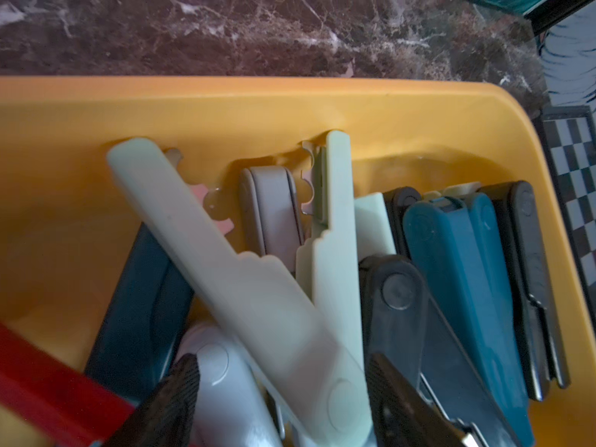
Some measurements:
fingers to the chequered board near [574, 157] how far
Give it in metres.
roughly 0.402 m
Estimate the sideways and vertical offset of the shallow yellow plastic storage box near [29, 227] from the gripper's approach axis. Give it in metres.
0.114 m to the left, 0.033 m up
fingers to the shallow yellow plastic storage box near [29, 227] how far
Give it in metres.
roughly 0.125 m
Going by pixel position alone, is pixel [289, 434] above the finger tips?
no
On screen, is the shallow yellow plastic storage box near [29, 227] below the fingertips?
no
